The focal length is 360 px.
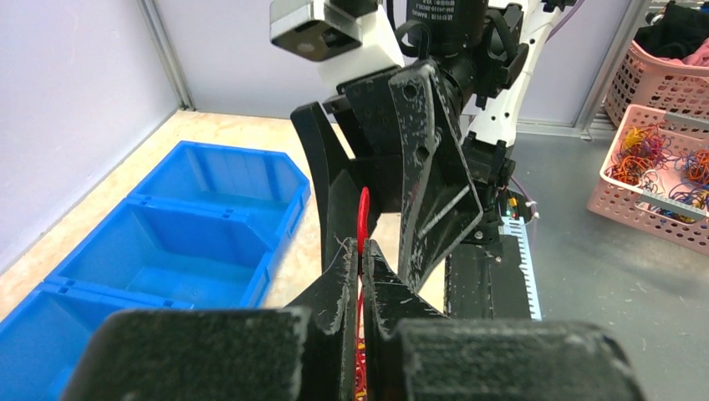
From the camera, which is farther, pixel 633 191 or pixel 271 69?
pixel 271 69

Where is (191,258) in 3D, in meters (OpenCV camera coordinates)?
(-0.279, 0.096, 0.593)

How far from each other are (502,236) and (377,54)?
1.610ft

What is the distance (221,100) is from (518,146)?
774 millimetres

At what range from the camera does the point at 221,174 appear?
0.668 metres

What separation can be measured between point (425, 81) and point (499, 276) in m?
0.452

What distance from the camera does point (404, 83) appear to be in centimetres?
18.5

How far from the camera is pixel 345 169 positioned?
0.245 m

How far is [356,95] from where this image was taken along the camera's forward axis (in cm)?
21.6

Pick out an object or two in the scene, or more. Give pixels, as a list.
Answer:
- red cable (364, 219)

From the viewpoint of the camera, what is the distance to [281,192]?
0.663m

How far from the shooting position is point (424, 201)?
203mm

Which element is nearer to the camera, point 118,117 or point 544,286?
point 544,286

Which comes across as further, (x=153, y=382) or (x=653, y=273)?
(x=653, y=273)

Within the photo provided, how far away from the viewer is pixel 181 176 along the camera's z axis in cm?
64.0

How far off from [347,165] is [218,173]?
1.615 feet

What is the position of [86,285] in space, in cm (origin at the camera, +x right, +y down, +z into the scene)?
(-33.0, 10.2, 43.0)

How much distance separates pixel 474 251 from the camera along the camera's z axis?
592 mm
